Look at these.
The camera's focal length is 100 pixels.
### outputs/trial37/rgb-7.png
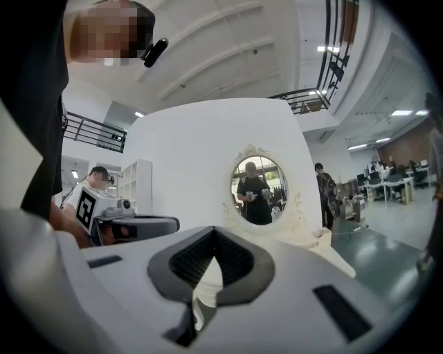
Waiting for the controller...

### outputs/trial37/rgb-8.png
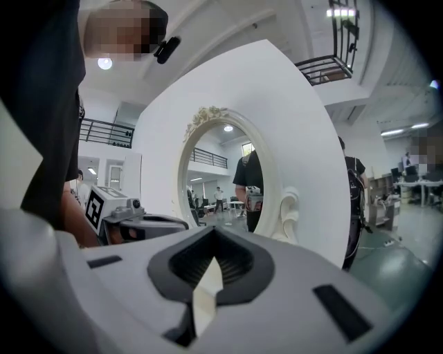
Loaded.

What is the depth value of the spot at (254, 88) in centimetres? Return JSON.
{"result_cm": 34}
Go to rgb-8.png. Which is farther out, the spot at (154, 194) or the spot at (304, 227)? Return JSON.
{"result": "spot at (154, 194)"}
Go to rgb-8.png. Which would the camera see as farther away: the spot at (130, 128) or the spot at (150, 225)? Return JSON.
{"result": "spot at (130, 128)"}
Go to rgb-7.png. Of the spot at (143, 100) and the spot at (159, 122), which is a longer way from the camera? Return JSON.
{"result": "spot at (143, 100)"}
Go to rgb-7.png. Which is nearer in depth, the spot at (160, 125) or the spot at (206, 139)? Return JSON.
{"result": "spot at (206, 139)"}
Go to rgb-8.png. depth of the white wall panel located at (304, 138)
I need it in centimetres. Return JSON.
{"result_cm": 24}
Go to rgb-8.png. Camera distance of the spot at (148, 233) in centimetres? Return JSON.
{"result_cm": 12}
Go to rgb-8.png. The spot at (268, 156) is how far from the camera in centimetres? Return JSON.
{"result_cm": 28}
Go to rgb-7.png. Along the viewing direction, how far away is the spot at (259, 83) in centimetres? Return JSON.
{"result_cm": 347}
